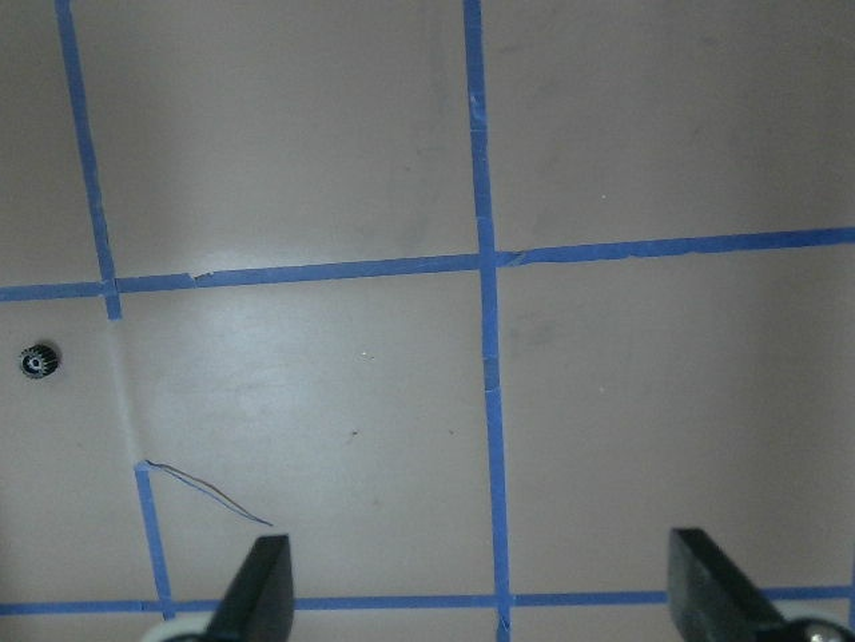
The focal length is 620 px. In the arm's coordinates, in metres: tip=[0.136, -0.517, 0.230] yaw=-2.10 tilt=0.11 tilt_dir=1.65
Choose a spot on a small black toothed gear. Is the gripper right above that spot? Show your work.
Small black toothed gear: at (40, 360)
Going straight down, the gripper lands at: (485, 352)
Error right in the picture ≈ -0.295 m
Error up in the picture ≈ -0.003 m
Picture right, in the arm's axes = (cos(yaw), sin(yaw)) = (cos(-2.10), sin(-2.10)) = (-0.505, -0.863)
Picture up, in the arm's axes = (-sin(yaw), cos(yaw)) = (0.863, -0.505)
Move = error right × picture right + error up × picture up = -0.295 × (-0.505, -0.863) + (-0.003) × (0.863, -0.505) = (0.146, 0.256) m
Goal = tip + move = (0.136, -0.517) + (0.146, 0.256) = (0.282, -0.261) m
Length of the move = √(0.146² + 0.256²) = 0.295 m
Lined up (within 0.02 m)? 0.295 ≥ 0.02, so no
